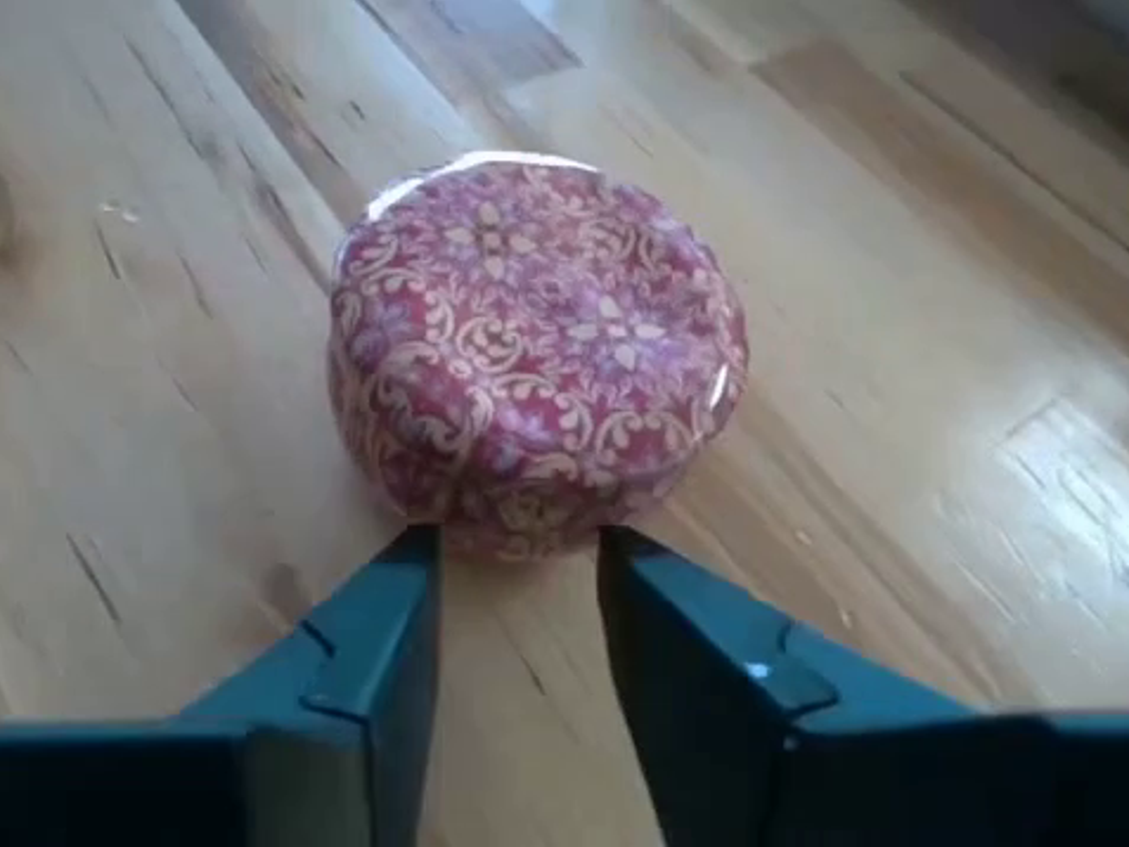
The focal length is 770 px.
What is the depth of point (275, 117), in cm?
18.2
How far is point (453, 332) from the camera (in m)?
0.10
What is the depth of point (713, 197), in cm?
18.8
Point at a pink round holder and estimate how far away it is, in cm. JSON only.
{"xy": [543, 351], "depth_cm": 10.2}
